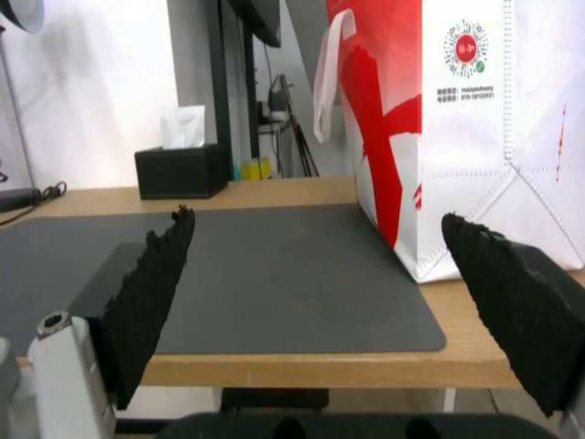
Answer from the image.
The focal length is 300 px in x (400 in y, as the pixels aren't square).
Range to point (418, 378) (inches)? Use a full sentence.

Along the camera's viewing axis, point (418, 378) is 10.7in out.

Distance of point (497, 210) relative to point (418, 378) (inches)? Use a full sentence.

Taking depth into account, point (418, 378) and point (497, 210) are 7.0in apart.

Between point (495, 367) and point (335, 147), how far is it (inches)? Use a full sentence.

The Euclidean distance from point (335, 147) to point (495, 367) measures 127.4in.

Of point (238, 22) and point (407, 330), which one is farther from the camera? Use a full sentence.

Ranking point (407, 330) and point (238, 22) by depth, the farther comes out as point (238, 22).

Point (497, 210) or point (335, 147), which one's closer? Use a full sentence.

Point (335, 147) and point (497, 210) differ in depth, and the closer of them is point (497, 210).

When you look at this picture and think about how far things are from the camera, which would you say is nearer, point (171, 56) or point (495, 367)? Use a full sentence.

In the comparison between point (171, 56) and point (495, 367), the closer to the camera is point (495, 367).

